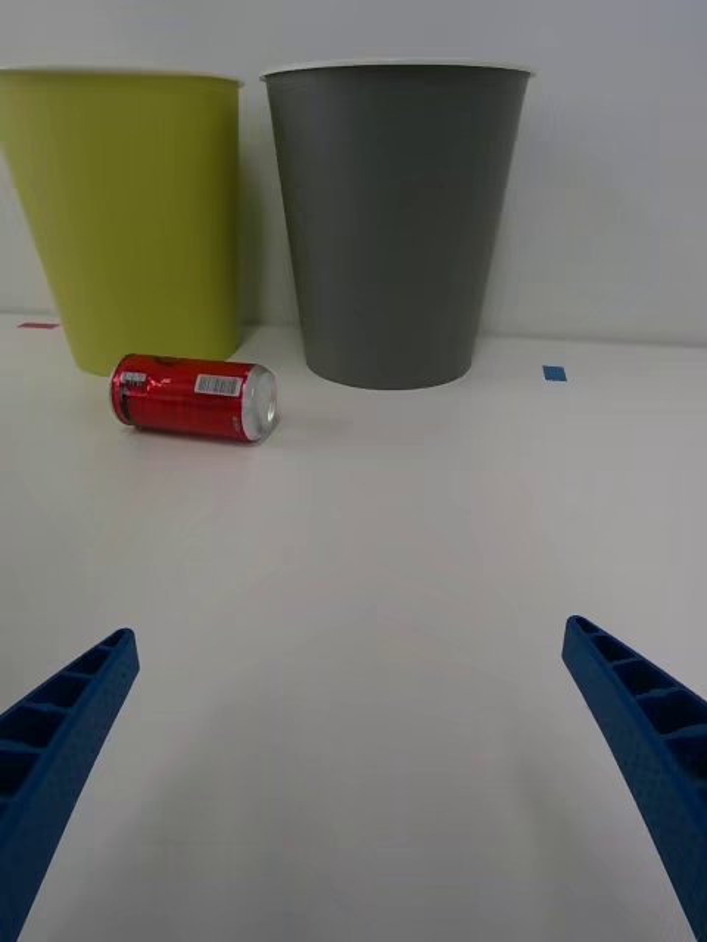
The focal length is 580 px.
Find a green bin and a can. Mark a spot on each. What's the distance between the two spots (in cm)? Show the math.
Green bin: pixel (134, 221), depth ≈ 43.9 cm
Can: pixel (195, 396), depth ≈ 38.0 cm
Gap across the image ≈ 15.6 cm
Depth gap = 43.9 - 38.0 = 5.9 cm
Straight-line distance = sqrt(gap across the image^2 + depth gap^2) = sqrt(15.6^2 + 5.9^2) = 16.7 cm
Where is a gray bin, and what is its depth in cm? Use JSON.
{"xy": [395, 221], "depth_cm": 41.3}
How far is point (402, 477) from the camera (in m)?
0.364
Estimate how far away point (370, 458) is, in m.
0.387
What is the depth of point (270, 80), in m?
0.407
